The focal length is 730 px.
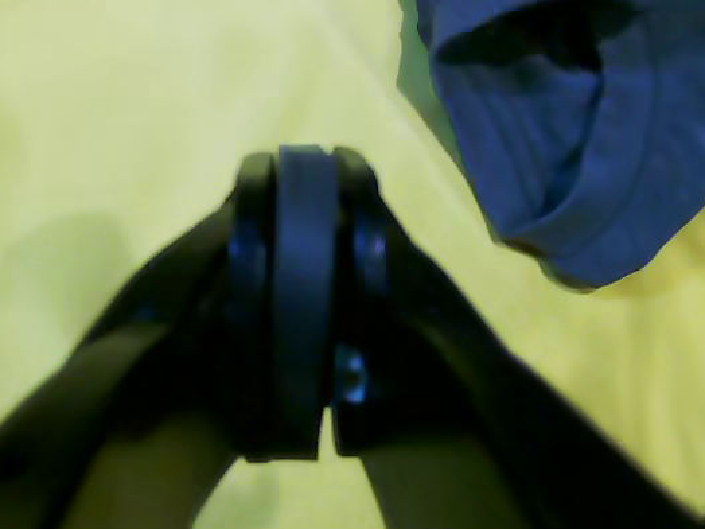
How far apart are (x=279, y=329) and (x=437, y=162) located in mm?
158

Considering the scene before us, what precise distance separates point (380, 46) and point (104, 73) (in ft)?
0.295

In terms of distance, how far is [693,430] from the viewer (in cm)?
26.8

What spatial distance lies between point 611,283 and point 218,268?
0.665 feet

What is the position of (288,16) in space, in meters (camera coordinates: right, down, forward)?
(-0.020, -0.077, 0.225)

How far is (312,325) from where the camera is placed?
0.307 feet

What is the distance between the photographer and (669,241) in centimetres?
28.0

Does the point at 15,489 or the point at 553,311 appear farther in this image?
the point at 553,311

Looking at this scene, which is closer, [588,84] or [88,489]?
[88,489]

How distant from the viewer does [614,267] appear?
25.4 cm

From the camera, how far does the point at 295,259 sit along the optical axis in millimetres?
93

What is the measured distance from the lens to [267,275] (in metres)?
0.094

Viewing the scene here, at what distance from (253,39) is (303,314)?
0.485 feet

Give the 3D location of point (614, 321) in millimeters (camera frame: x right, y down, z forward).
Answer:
(90, 19, 262)

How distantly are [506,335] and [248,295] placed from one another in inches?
6.36

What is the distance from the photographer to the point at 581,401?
249mm

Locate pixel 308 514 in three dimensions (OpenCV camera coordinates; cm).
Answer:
(-1.2, 6.8, 20.1)

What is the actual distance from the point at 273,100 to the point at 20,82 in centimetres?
7.2

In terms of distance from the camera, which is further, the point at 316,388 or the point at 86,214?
the point at 86,214

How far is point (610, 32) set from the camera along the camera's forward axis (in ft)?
0.821

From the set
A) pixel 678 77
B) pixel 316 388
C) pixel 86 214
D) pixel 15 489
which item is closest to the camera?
pixel 15 489

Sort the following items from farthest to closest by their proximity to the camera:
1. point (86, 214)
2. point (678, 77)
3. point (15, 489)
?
1. point (678, 77)
2. point (86, 214)
3. point (15, 489)

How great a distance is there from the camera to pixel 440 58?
0.238m
